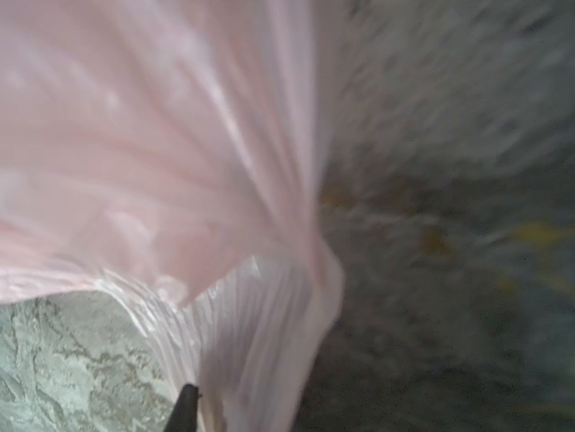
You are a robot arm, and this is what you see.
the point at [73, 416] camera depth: 0.131 m
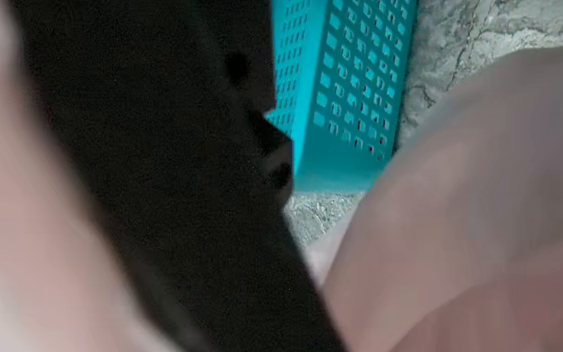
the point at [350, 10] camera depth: 0.284 m
